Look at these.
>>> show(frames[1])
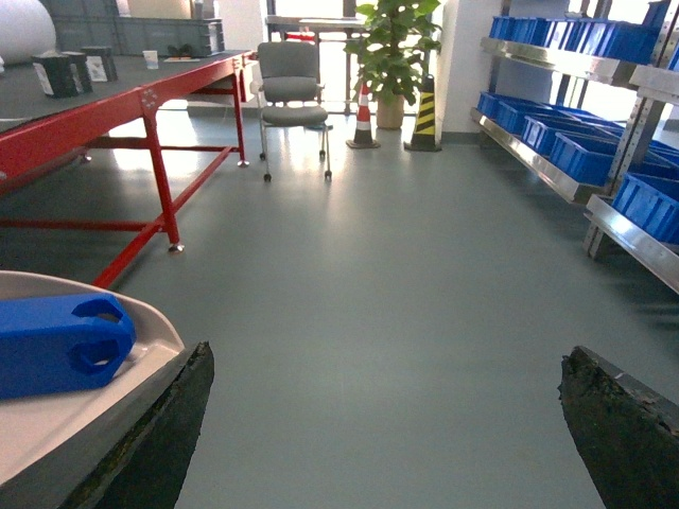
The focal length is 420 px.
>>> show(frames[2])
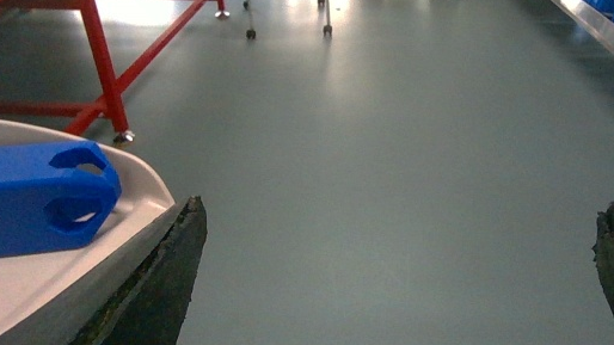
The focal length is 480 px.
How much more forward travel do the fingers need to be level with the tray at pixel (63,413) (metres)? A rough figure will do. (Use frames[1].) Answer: 0.09 metres.
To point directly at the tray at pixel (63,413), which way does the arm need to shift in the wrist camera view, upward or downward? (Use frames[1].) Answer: Down.
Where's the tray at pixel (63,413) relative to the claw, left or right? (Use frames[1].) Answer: Left.
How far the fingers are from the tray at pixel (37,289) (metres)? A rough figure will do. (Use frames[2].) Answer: 0.23 metres.
